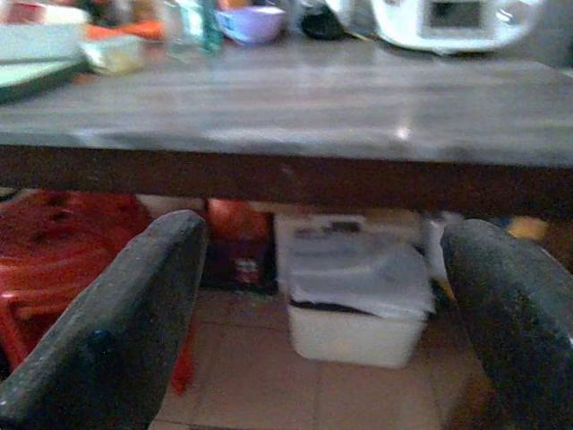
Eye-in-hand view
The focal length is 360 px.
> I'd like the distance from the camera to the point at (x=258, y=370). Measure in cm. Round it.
89 cm.
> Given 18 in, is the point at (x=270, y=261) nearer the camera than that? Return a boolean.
False
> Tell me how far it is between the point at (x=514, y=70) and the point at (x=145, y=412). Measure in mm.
672 mm.
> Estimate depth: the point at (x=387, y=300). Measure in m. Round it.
0.78 m.
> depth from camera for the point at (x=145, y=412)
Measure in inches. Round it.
3 in.
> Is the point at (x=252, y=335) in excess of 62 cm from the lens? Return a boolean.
True
